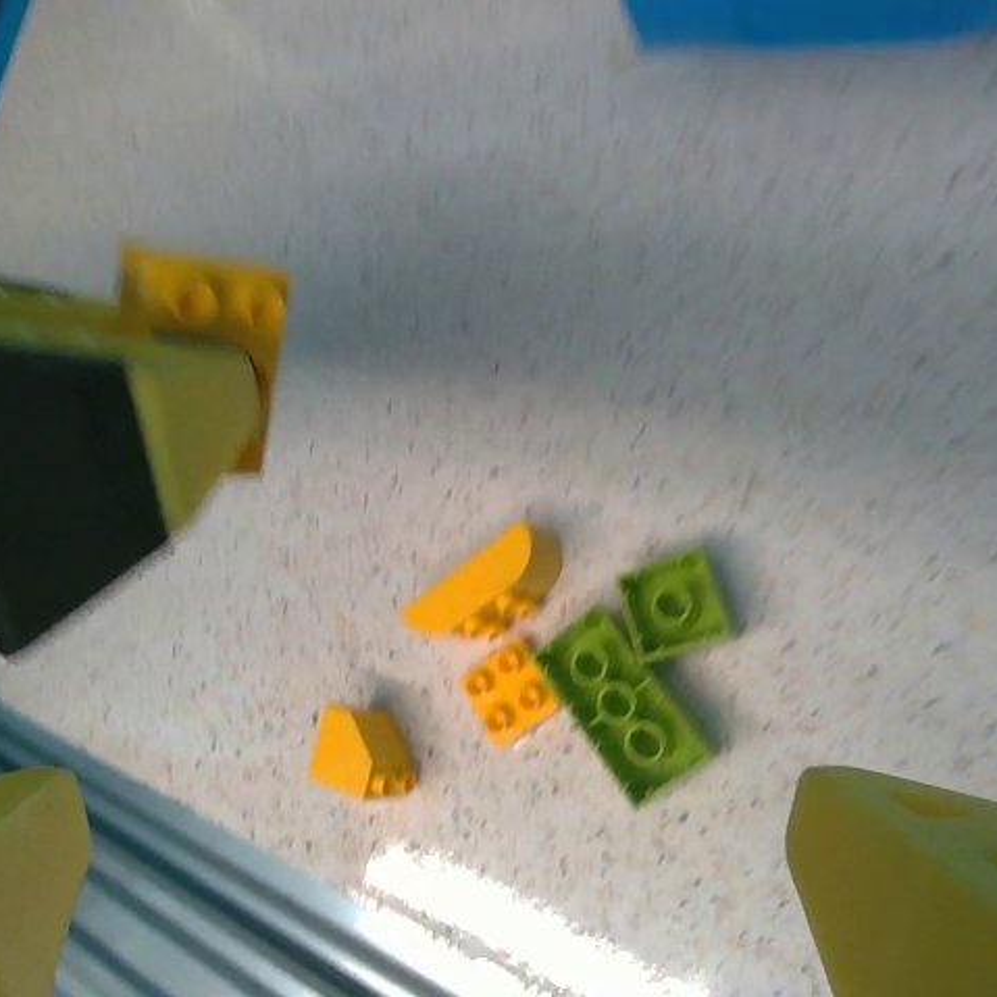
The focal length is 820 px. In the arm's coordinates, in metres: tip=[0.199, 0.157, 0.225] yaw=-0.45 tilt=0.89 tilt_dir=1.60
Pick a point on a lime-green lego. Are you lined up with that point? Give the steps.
Lime-green lego: at (677, 612)
Where the gripper would land if lowered vertically: (759, 770)
Gap right in the image: about -0.018 m
Gap up in the image: about 0.053 m
Image right, in the arm's axes = (cos(yaw), sin(yaw)) = (cos(-0.45), sin(-0.45)) = (0.900, -0.435)
Image up, in the arm's axes = (-sin(yaw), cos(yaw)) = (0.435, 0.900)
Move = gap right * image right + gap up * image up = -0.018 * (0.900, -0.435) + 0.053 * (0.435, 0.900) = (0.007, 0.056) m
Goal = tip + move = (0.199, 0.157) + (0.007, 0.056) = (0.206, 0.213) m
Length of the move = sqrt(0.007^2 + 0.056^2) = 0.056 m
Lined up (within 0.02 m)? 0.056 >= 0.02, so no
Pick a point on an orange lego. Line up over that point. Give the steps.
Orange lego: at (510, 694)
Where the gripper would land if lowered vertically: (759, 770)
Gap right in the image: about -0.085 m
Gap up in the image: about 0.029 m
Image right, in the arm's axes = (cos(yaw), sin(yaw)) = (cos(-0.45), sin(-0.45)) = (0.900, -0.435)
Image up, in the arm's axes = (-sin(yaw), cos(yaw)) = (0.435, 0.900)
Move = gap right * image right + gap up * image up = -0.085 * (0.900, -0.435) + 0.029 * (0.435, 0.900) = (-0.064, 0.063) m
Goal = tip + move = (0.199, 0.157) + (-0.064, 0.063) = (0.135, 0.220) m
Length of the move = sqrt((-0.064)^2 + 0.063^2) = 0.090 m
Lined up to begin with (within 0.02 m)? 0.090 >= 0.02, so no
